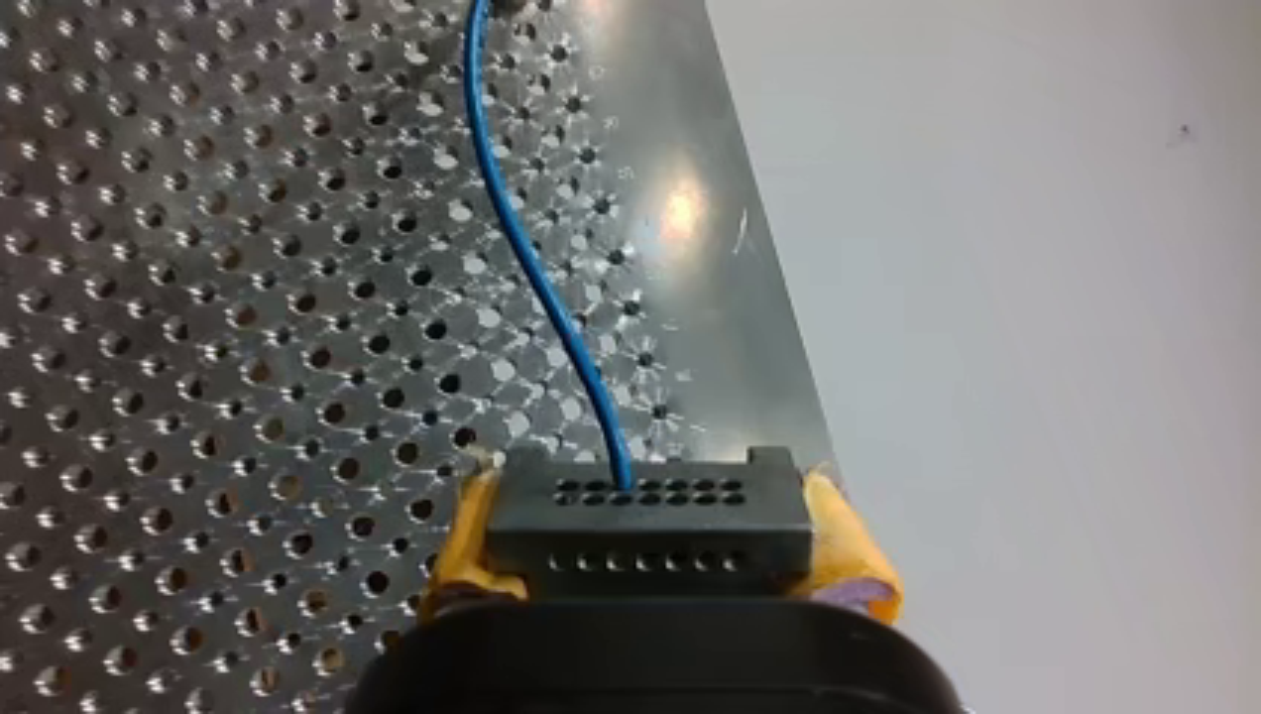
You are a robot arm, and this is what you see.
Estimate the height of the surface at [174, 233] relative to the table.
The surface at [174, 233] is 0.0 centimeters above the table.
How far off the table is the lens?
The camera is 32.2 centimeters above the table.
